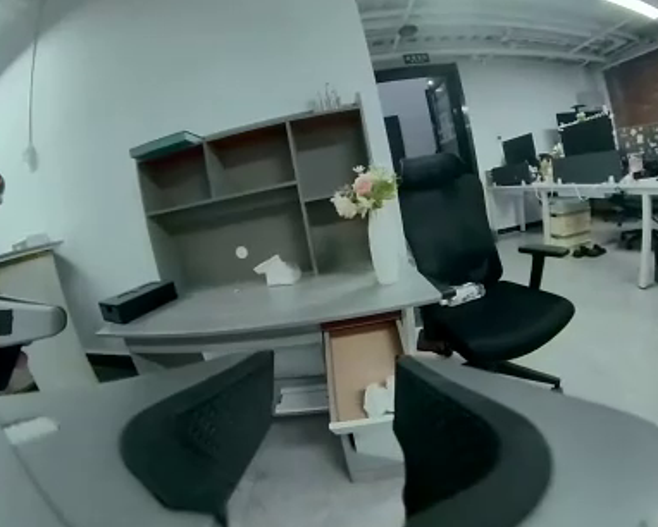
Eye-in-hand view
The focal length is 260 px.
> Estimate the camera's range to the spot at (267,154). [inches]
35.9 in
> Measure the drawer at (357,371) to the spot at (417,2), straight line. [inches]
118.7 in
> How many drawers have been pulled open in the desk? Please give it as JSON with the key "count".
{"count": 1}
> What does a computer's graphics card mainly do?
It mainly processes and renders the images that are shown on the display.
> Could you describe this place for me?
This looks like an office with white walls and a grey desk topped by a mostly empty shelf unit. A black office chair sits beside the desk, and one drawer has been left open. In the background on the right there are more workstations with monitors, and the gripper's dark fingers reach in from the bottom.
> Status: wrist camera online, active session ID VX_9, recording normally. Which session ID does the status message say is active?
The active session ID is VX_9.
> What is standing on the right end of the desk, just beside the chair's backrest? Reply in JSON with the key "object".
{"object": "white vase with flowers"}
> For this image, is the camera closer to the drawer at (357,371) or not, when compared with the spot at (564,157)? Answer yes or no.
yes
